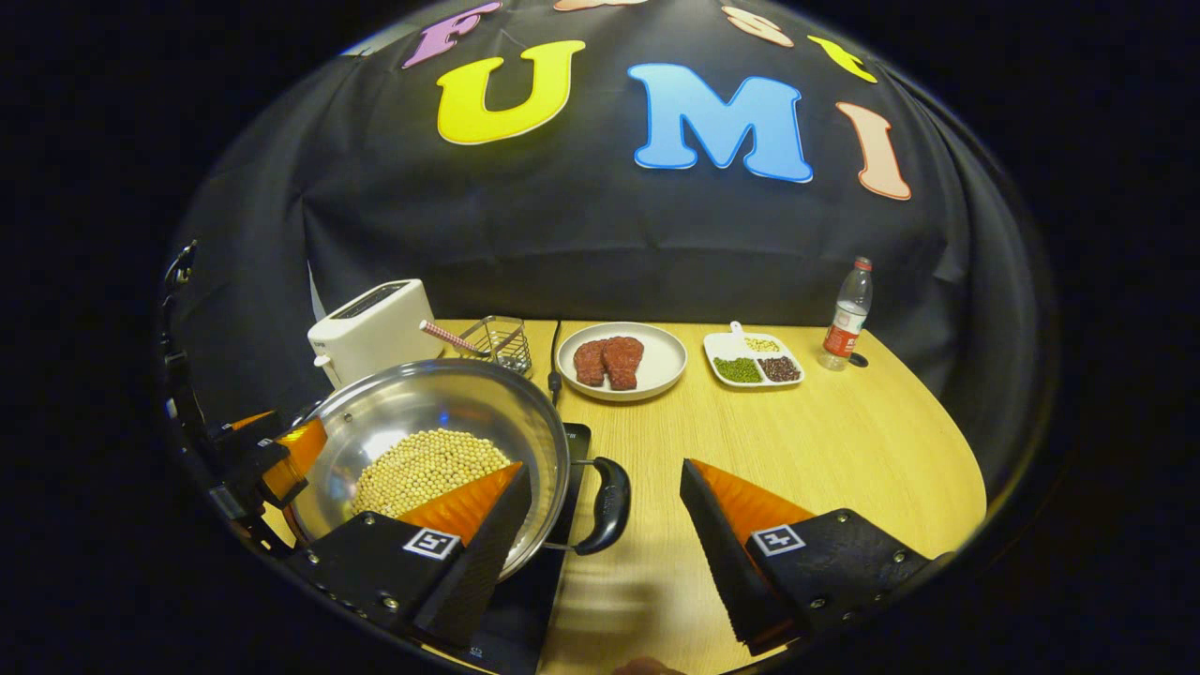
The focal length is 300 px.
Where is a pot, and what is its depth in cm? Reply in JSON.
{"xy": [456, 395], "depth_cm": 29.5}
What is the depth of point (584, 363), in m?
0.468
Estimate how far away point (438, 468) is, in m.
0.236
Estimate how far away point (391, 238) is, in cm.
56.9
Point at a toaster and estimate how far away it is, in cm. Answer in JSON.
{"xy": [368, 338], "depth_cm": 33.8}
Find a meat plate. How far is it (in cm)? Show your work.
Location: (664, 357)
Endpoints: (556, 361), (686, 361)
Apparent size = 686 − 556 = 130 px
Actual size ≈ 20.9 cm
Distance from the camera = focal length × actual size ÷ apparent size = 300 × 20.9 ÷ 130 = 48.2 cm
